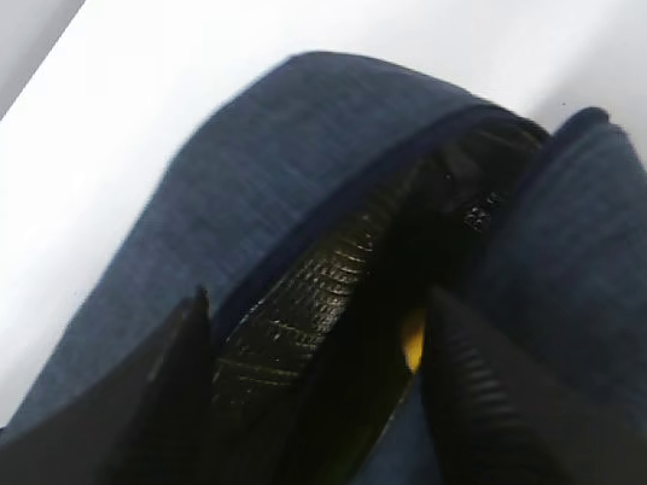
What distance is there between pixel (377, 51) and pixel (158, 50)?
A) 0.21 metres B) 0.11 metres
A
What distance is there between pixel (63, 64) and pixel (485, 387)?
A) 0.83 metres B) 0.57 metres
B
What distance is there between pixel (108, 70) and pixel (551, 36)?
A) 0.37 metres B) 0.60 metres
A
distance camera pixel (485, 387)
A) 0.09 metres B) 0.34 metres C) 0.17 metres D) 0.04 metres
A
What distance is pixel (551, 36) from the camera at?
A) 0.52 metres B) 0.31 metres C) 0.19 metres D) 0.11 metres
B
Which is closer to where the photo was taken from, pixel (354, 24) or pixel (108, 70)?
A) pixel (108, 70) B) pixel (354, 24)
B
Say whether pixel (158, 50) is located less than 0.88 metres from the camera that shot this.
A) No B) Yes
B
